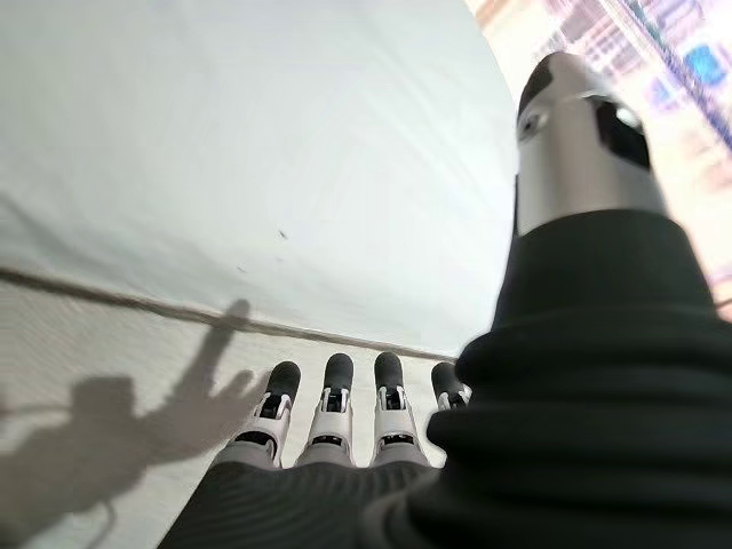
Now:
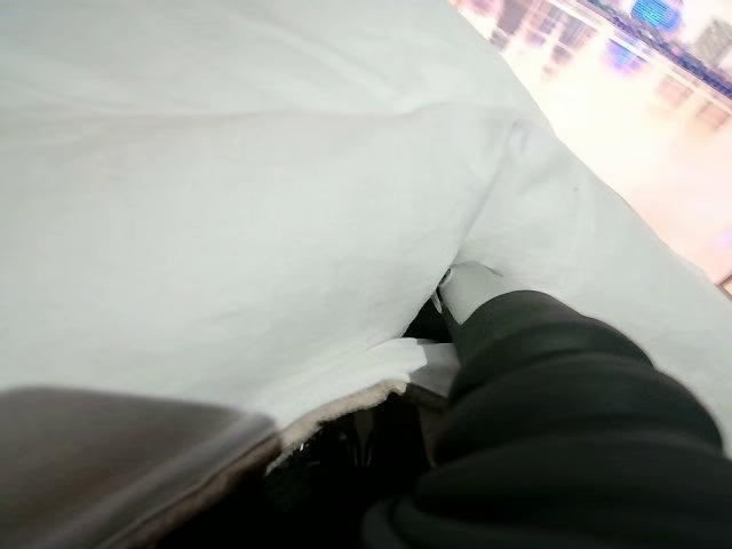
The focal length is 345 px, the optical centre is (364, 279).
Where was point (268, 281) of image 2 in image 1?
[356, 209]
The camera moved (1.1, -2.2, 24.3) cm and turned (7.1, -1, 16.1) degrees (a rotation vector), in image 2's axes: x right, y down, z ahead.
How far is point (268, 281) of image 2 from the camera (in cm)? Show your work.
Same point in image 1: (356, 209)
Lens distortion: small
Corrected for the turn = (356, 209) rotated by (-7.1, 1, -16.1) degrees = (349, 256)
Shift in x = 349 - 268 = 81 px
Pixels from centre = 349 - 364 = -15 px
Depth = (focal length * move right - pixels from centre * move ahead) / shift = (345 * 1.1 - (-15) * 24.3) / 81 = (379.5 - (-364.5)) / 81 = 744 / 81 = 9.2 cm
